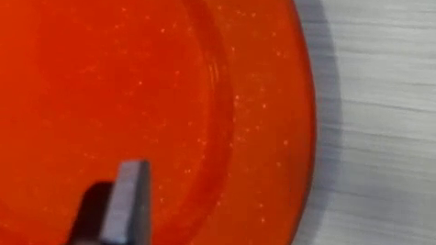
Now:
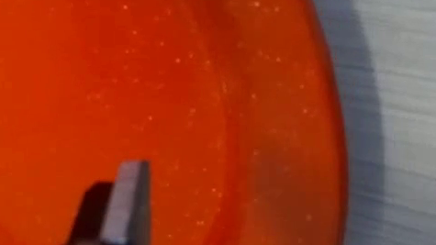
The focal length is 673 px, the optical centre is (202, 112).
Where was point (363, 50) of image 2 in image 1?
[318, 6]
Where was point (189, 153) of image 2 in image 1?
[176, 110]
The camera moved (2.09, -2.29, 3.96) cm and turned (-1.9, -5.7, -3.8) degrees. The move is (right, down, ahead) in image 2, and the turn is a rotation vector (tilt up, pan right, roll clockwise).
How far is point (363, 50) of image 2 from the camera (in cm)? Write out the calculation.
Match in image 1: (318, 6)
Lens distortion: small
With the camera's turn undone = (318, 6) rotated by (1.9, 5.7, 3.8) degrees = (397, -9)
Shift in y = -9 - 50 = -59 px
Pixels from centre = -9 - 112 = -121 px
Depth = (focal length · move down - pixels from centre · move ahead) / shift = (673 · (-2.29) - (-121) · 3.96) / (-59) = (-1541.17 - (-479.16)) / (-59) = -1062.01 / (-59) = 18.0 cm
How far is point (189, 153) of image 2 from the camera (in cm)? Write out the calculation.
Match in image 1: (176, 110)
Lens distortion: small
With the camera's turn undone = (176, 110) rotated by (1.9, 5.7, 3.8) degrees = (244, 88)
Shift in y = 88 - 153 = -65 px
Pixels from centre = 88 - 112 = -24 px
Depth = (focal length · move down - pixels from centre · move ahead) / shift = (673 · (-2.29) - (-24) · 3.96) / (-65) = (-1541.17 - (-95.04)) / (-65) = -1446.13 / (-65) = 22.2 cm
